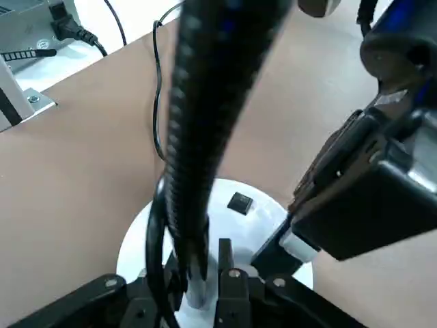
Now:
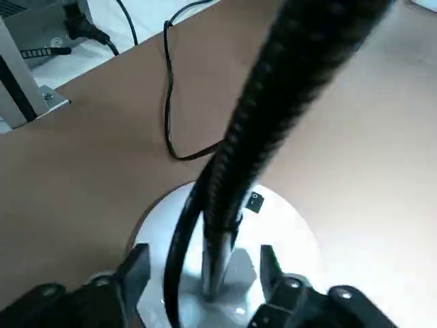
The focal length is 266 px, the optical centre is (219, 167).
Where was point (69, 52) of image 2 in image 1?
[55, 54]
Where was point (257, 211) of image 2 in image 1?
[245, 213]
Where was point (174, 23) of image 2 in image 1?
[164, 23]
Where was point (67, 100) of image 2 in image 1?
[53, 103]
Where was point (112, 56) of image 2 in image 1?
[100, 57]
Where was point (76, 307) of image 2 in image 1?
on the gripper
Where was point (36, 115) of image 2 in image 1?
[21, 118]
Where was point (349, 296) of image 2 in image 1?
on the gripper
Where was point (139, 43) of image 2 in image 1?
[128, 43]
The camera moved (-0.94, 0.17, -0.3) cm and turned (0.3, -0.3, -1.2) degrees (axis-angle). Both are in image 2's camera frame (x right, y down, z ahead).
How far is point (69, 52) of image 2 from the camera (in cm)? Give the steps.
Match in image 1: (55, 54)
Lens distortion: small
With the camera's turn undone = (55, 54) rotated by (-0.3, 0.3, 1.2) degrees = (60, 53)
Disparity in x = 60 − 69 = -9 px, too small to triangulate
Depth ≈ 29.4 cm
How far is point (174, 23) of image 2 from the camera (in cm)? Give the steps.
Match in image 1: (164, 23)
Lens distortion: small
With the camera's turn undone = (164, 23) rotated by (-0.3, 0.3, 1.2) degrees = (169, 24)
Disparity in x = 169 − 174 = -5 px, too small to triangulate
Depth ≈ 43.6 cm
